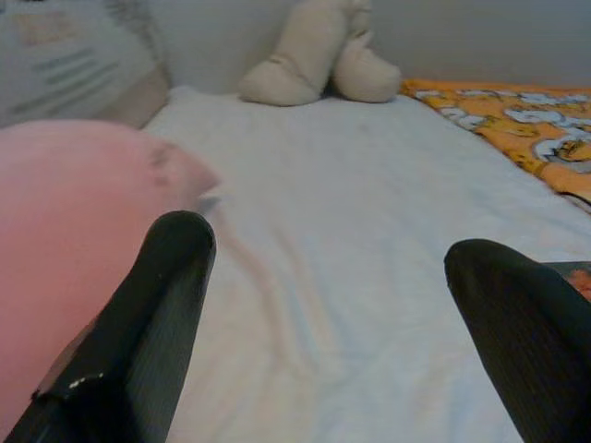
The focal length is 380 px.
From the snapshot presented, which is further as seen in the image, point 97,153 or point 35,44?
point 35,44

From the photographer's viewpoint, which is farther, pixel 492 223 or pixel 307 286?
pixel 492 223

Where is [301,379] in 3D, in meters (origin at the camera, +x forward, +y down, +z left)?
(0.305, 0.124, -0.001)

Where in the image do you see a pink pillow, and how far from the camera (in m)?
(75, 222), 0.254 m

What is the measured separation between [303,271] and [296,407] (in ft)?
0.537

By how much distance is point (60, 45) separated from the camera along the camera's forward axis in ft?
2.065

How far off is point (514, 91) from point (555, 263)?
1096 millimetres

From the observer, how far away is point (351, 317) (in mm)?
367

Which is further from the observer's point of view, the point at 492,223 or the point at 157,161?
the point at 492,223

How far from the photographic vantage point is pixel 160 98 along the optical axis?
1.050 metres

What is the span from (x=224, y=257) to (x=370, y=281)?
6.60 inches

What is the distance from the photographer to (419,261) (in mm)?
450

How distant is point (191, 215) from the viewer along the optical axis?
0.330 feet

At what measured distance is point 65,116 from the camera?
2.002ft

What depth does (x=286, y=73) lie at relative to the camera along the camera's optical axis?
109.7 cm

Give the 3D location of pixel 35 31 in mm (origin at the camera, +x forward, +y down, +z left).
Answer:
(574, -293, 400)

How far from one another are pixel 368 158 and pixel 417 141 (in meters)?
0.165

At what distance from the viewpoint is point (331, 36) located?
1087 millimetres
